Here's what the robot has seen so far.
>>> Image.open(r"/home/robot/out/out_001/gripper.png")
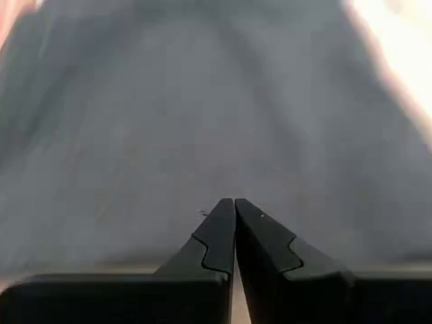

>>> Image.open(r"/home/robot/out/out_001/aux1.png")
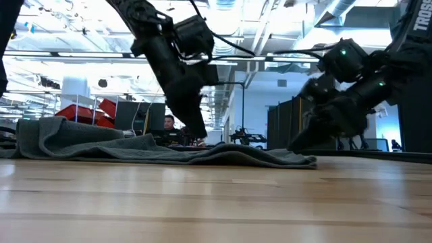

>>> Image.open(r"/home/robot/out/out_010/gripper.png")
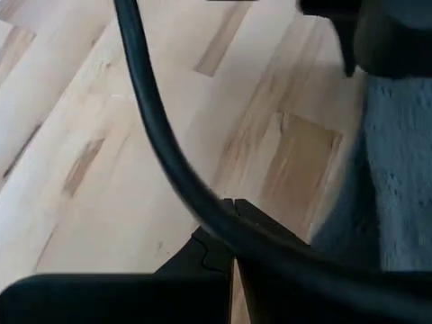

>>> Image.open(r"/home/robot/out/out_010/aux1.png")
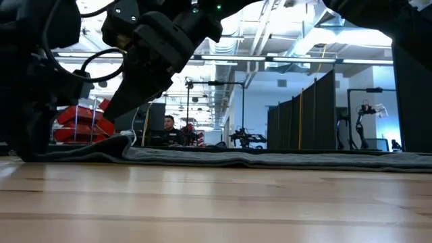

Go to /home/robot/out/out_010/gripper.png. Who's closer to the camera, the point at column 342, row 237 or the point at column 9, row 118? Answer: The point at column 342, row 237, by the look of it.
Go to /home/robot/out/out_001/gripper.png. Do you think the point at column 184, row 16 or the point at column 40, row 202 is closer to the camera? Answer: The point at column 40, row 202 is closer.
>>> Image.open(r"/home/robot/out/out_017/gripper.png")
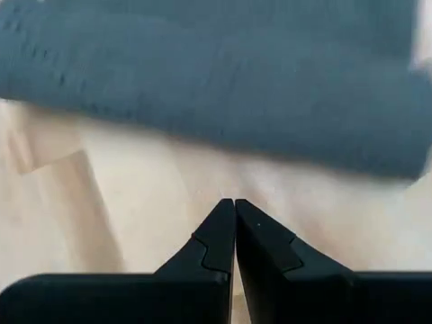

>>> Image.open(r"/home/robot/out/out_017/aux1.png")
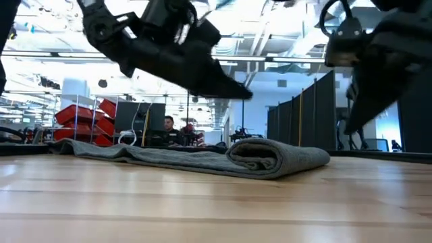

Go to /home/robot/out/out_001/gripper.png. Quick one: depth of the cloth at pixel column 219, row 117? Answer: Maybe 6.8 inches.
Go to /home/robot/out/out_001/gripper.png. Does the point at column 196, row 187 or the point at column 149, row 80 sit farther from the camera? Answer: The point at column 149, row 80, it's more distant.
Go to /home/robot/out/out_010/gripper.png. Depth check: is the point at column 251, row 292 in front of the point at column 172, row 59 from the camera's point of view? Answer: yes
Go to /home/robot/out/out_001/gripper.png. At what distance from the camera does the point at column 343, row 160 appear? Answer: The depth is 6.4 inches.
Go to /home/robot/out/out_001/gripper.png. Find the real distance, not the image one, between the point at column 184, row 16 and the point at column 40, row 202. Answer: The distance is about 6.1 inches.
